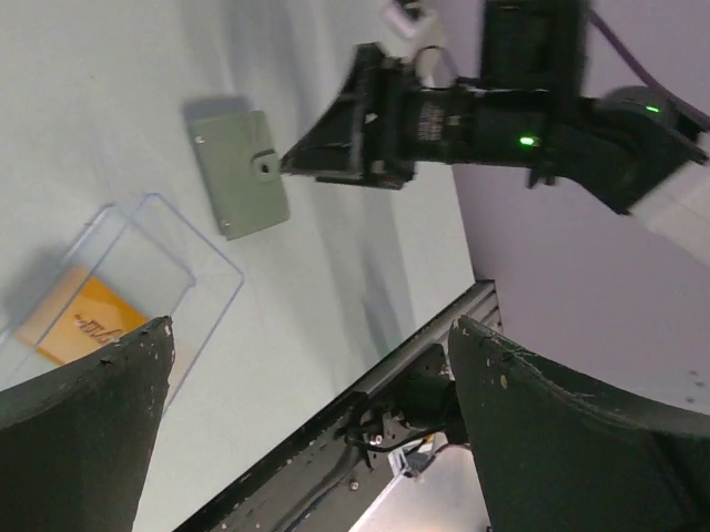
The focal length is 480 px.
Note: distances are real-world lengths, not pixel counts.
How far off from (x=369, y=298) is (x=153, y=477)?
0.305 metres

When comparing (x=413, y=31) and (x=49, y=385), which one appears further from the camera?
(x=413, y=31)

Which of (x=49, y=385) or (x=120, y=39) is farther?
(x=120, y=39)

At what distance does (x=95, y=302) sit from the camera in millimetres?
304

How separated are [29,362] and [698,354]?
31.43 inches

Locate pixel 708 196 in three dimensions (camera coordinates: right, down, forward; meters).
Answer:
(0.214, -0.042, 0.307)

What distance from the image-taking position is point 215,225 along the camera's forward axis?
405mm

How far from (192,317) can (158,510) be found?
0.148 metres

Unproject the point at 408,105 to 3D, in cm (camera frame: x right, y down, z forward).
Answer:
(3.8, -11.6, 35.1)

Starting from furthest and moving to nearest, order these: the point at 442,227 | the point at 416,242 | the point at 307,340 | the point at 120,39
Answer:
the point at 442,227, the point at 416,242, the point at 307,340, the point at 120,39

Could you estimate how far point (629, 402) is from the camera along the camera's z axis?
85 millimetres

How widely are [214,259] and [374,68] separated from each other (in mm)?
201

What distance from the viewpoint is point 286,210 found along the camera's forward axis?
459 millimetres

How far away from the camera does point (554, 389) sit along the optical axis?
0.090 meters

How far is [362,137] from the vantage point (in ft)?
1.198

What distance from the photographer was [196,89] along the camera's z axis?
0.396 metres

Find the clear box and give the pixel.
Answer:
(212, 272)

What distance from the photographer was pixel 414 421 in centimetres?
57.3
